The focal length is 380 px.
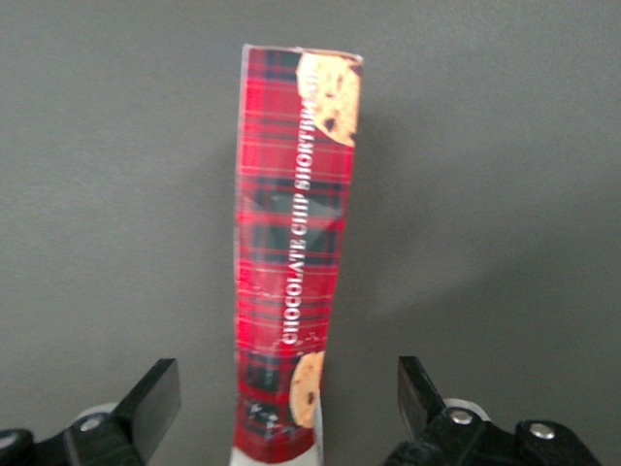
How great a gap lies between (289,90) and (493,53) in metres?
0.15

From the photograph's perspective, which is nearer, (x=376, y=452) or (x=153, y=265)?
(x=153, y=265)

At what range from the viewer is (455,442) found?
0.304ft

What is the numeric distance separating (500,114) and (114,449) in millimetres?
234

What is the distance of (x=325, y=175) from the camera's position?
128 mm

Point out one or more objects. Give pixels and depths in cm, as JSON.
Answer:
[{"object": "red cookie box", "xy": [290, 262], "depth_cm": 12.7}]

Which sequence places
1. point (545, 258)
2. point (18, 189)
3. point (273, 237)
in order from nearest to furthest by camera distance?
point (273, 237) → point (18, 189) → point (545, 258)

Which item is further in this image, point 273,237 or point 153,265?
point 153,265

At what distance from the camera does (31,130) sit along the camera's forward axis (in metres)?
0.20

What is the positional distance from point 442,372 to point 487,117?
0.501 feet

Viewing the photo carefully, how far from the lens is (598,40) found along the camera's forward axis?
8.49 inches

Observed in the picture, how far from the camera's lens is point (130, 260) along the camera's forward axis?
207 millimetres

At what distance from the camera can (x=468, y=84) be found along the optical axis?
212mm

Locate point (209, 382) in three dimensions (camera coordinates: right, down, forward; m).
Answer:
(-0.060, 0.084, 0.217)

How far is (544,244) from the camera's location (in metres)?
0.23

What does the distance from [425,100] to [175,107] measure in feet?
0.45

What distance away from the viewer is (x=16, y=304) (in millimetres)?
204

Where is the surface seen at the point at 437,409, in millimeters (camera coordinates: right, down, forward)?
(37, 51, 111)
